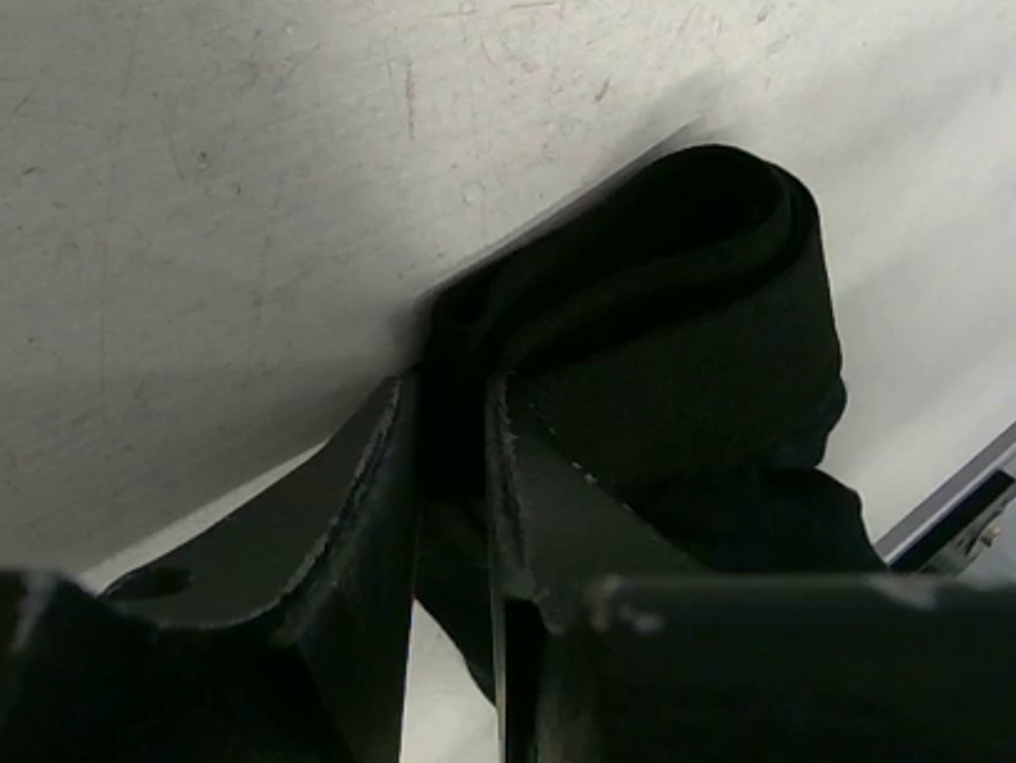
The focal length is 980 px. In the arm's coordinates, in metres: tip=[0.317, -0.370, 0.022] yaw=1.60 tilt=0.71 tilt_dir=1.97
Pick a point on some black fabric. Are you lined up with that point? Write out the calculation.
Black fabric: pixel (660, 328)
Spot straight below the gripper: (455, 388)
Gap right in the picture ≈ 0.031 m
Gap up in the picture ≈ 0.005 m
Picture right, in the arm's axes = (cos(yaw), sin(yaw)) = (cos(1.60), sin(1.60)) = (-0.029, 1.000)
Picture up, in the arm's axes = (-sin(yaw), cos(yaw)) = (-1.000, -0.029)
Move = gap right × picture right + gap up × picture up = 0.031 × (-0.029, 1.000) + 0.005 × (-1.000, -0.029) = (-0.006, 0.031) m
Target = tip + move = (0.317, -0.370) + (-0.006, 0.031) = (0.311, -0.339) m
Length of the move = √((-0.006)² + 0.031²) = 0.032 m
Lined up (within 0.02 m)? 0.032 ≥ 0.02, so no
